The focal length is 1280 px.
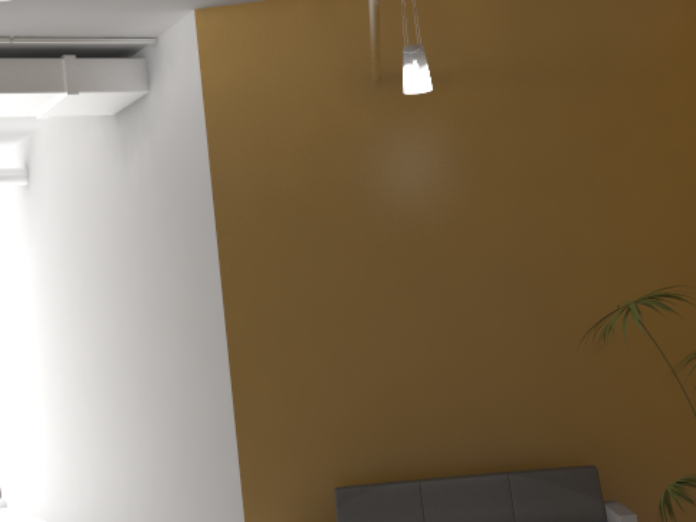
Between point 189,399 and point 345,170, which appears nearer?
point 345,170

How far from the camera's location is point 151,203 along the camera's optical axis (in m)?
11.0

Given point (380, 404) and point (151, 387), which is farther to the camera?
point (151, 387)

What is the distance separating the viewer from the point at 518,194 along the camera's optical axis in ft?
32.0

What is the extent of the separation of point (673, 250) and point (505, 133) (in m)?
1.51

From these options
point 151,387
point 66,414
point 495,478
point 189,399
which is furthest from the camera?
point 66,414

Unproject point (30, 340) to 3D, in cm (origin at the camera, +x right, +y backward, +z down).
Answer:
(-379, -1498, 95)

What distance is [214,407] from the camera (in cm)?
1005

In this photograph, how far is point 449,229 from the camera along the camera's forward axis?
9.76 meters

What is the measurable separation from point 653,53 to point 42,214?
728cm

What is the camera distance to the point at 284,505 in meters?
9.68

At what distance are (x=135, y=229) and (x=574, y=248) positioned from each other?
3.99 meters

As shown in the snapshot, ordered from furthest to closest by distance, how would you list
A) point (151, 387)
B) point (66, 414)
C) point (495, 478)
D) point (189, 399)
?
1. point (66, 414)
2. point (151, 387)
3. point (189, 399)
4. point (495, 478)

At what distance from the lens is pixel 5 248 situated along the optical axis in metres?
15.8

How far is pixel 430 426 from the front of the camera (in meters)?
9.68

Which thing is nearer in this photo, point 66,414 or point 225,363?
point 225,363

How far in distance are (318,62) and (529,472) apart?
136 inches

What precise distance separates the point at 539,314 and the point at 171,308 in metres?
3.10

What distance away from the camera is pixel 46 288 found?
14.2m

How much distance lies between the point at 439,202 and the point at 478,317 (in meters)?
0.92

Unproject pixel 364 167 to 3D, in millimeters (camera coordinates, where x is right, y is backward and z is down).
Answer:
(122, -9793, -714)

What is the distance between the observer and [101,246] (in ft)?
40.5

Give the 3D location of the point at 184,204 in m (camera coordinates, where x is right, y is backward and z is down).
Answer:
(-1.33, -10.33, -0.46)
